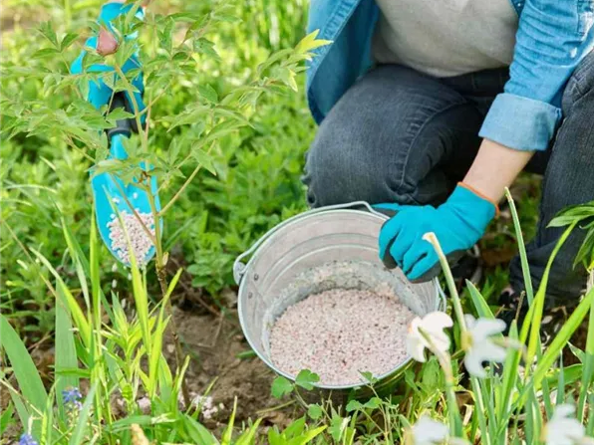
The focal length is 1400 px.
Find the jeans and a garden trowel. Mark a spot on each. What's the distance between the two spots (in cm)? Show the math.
Jeans: pixel (446, 123), depth: about 183.6 cm
Garden trowel: pixel (116, 188), depth: about 174.0 cm
Difference across the image: about 42.8 cm
Depth difference = 183.6 - 174.0 = 9.6 cm
Distance = sqrt(difference across the image^2 + depth difference^2) = sqrt(42.8^2 + 9.6^2) = 43.9 cm
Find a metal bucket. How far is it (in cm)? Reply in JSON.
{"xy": [311, 258], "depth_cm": 185.8}
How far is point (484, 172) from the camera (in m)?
1.674
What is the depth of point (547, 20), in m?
1.648
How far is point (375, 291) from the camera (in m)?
1.871
